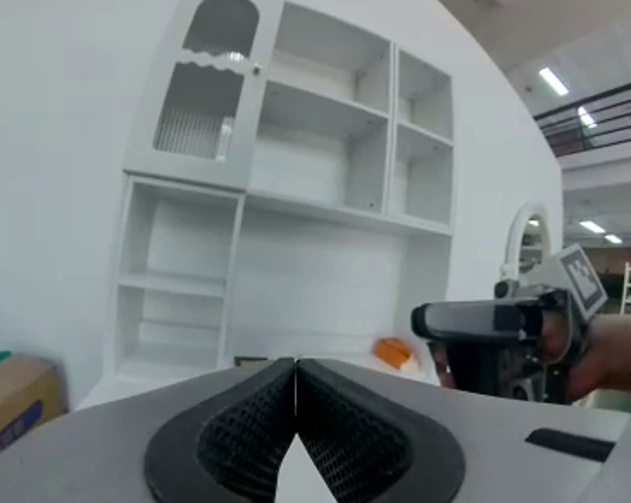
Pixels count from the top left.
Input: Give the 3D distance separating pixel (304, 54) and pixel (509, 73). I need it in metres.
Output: It's about 1.68 metres.
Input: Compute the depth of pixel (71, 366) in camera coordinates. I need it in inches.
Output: Roughly 25 inches.
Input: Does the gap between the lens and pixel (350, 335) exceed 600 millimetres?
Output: Yes.
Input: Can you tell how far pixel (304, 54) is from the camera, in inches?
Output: It's about 33 inches away.
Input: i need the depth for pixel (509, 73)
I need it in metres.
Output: Close to 1.44 metres.
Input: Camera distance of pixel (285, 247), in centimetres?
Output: Maybe 89 centimetres.
